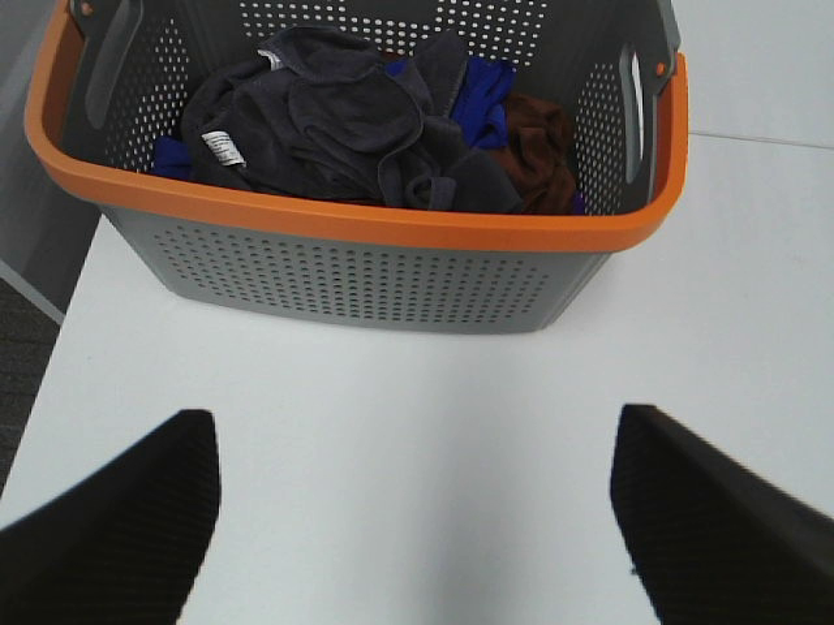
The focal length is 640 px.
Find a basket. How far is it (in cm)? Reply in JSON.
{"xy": [365, 224], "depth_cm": 33.9}
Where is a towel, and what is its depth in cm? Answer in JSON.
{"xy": [325, 125], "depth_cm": 47.5}
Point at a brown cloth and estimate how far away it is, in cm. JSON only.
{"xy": [541, 143], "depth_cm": 50.8}
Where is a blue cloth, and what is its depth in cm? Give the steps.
Location: (484, 93)
Edge pixels: (456, 100), (504, 106)
Size in the image = √((504 - 456)² + (106 - 100)²) = 48 px
Actual size ≈ 4.2 cm
Distance from the camera = focal length × actual size / size in the image = 640 × 4.2 / 48 = 56.0 cm
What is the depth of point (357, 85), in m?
0.443
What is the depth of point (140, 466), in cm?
9.3
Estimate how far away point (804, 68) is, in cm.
66.6
